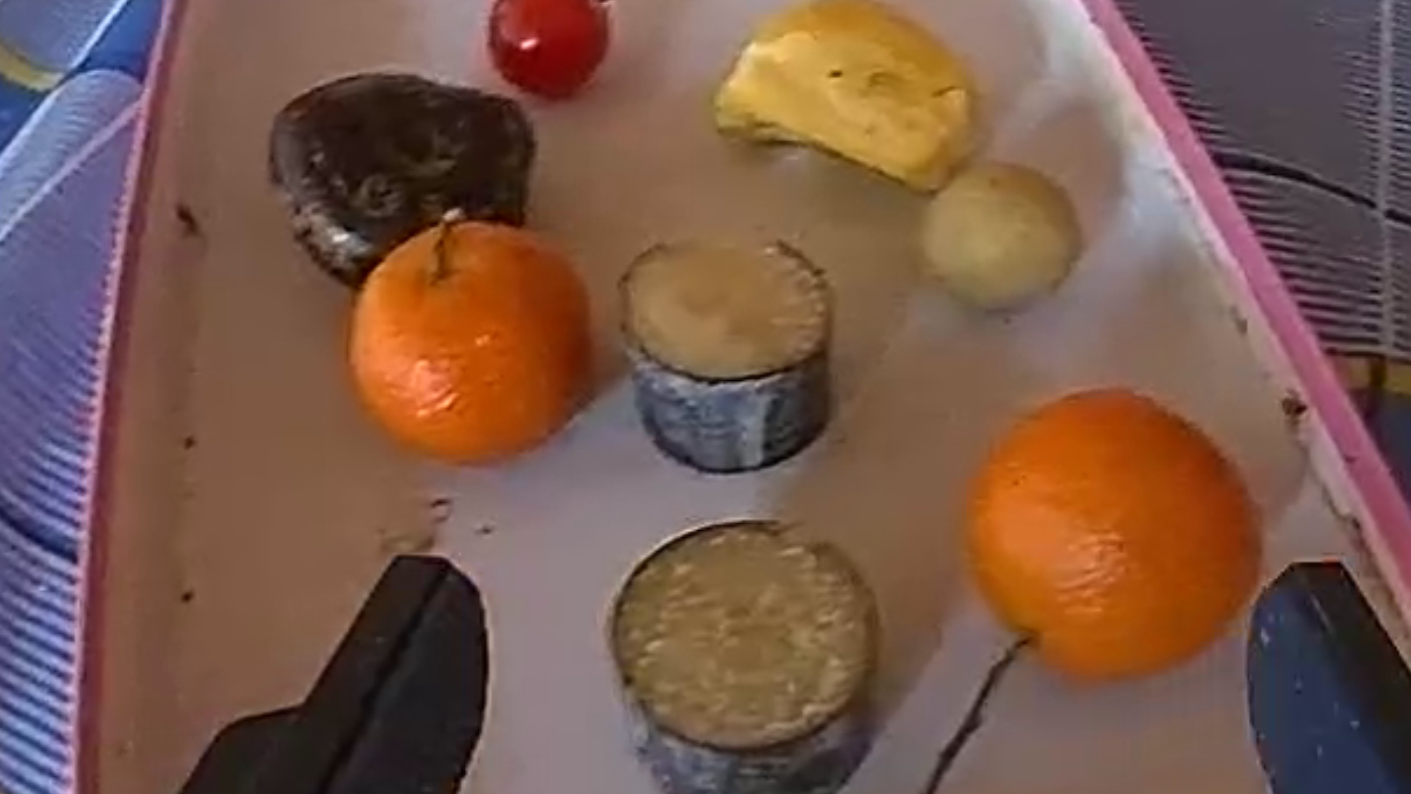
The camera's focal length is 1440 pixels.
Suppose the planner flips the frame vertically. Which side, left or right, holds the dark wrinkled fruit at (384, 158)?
left
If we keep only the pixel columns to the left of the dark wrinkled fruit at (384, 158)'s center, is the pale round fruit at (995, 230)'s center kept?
no
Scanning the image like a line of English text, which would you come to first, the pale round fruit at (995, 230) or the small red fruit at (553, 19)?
the small red fruit
